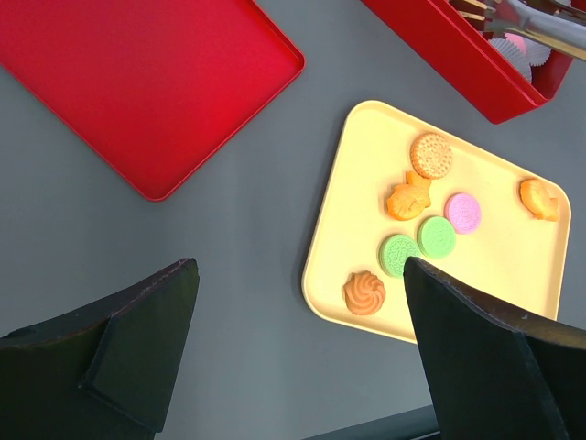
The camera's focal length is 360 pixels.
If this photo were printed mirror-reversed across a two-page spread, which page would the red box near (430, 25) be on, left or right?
left
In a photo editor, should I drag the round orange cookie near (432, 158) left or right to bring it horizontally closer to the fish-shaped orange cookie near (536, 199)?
right
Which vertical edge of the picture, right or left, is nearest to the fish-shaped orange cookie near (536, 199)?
right
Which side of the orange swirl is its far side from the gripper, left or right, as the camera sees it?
right
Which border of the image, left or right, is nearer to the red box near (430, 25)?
right
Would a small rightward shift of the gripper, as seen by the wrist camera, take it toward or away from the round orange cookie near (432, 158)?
toward
